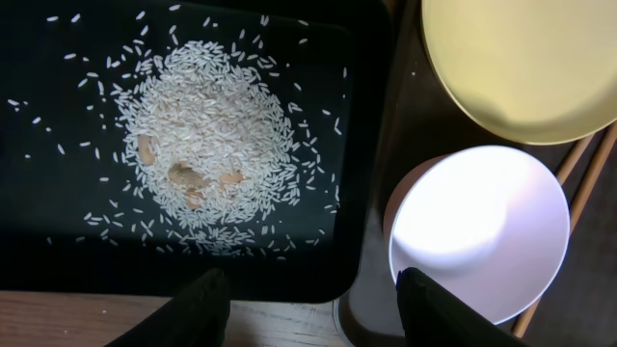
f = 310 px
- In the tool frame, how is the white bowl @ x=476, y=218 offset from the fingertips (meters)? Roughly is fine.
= 0.13 to the right, 0.06 down, 0.13 forward
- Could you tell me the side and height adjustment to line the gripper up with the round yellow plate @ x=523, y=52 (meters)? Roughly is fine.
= 0.15 to the right, 0.05 up
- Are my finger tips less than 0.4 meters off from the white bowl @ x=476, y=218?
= yes
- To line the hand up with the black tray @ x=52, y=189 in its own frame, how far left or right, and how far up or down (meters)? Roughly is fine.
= 0.17 to the left, 0.03 down
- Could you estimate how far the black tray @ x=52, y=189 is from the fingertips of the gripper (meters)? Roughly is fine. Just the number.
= 0.20
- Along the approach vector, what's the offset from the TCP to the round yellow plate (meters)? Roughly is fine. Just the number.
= 0.17
